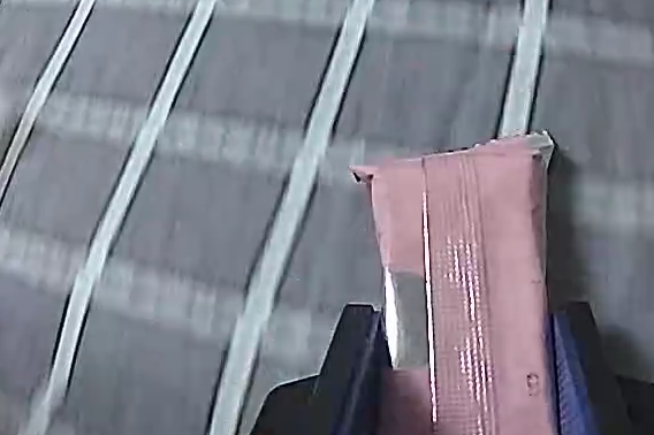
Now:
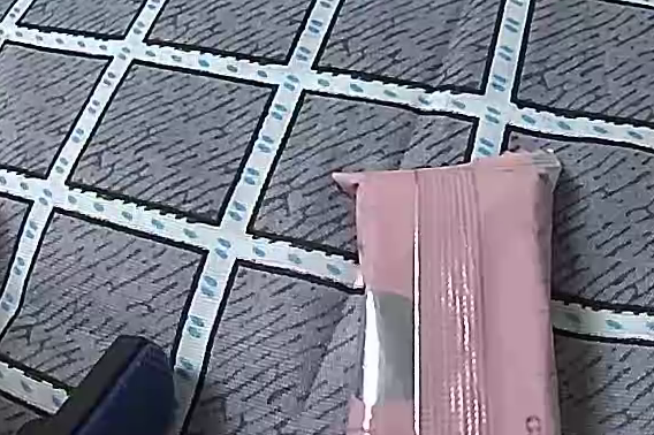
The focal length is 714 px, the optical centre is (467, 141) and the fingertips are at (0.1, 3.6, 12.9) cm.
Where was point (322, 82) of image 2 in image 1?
[340, 149]
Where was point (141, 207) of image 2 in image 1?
[176, 275]
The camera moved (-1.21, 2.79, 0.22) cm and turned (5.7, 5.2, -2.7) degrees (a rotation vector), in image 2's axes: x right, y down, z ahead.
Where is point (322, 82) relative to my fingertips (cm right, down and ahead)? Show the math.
Same point in image 1: (340, 149)
Lens distortion: small
With the camera's turn undone = (340, 149) rotated by (-5.7, -5.2, 2.7) degrees = (269, 214)
Parallax in y = 214 - 82 = 132 px
Pixels from centre = 214 - 141 = 73 px
Depth = (focal length · move down - pixels from centre · move ahead) / parallax = (714 · 2.79 - 73 · 0.22) / 132 = (1992.06 - 16.06) / 132 = 1976 / 132 = 15.0 cm
Right of the camera = (x - centre x) · depth / focal length = (322 - 467) · 15.0 / 714 = -3.0 cm
Down from the camera = (y - centre y) · depth / focal length = (82 - 141) · 15.0 / 714 = -1.2 cm
From the fingertips = (right, down, depth) - fingertips = (-3.0, -1.2, 15.0) - (0.1, 3.6, 12.9) = (-3.1, -4.8, 2.1) cm
Between the fingers? no
